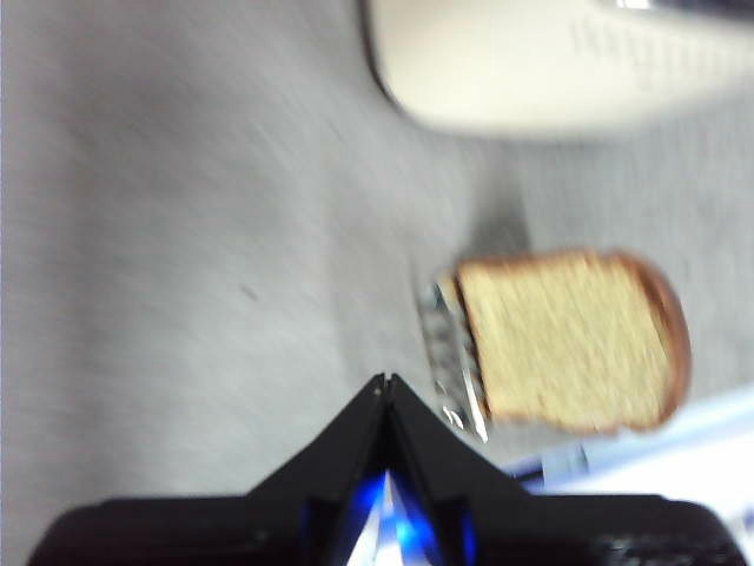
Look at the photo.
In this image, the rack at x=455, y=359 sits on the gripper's right.
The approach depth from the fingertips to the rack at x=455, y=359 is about 20.9 centimeters.
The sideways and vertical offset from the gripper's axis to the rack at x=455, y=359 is 4.7 centimeters to the right and 10.5 centimeters down.
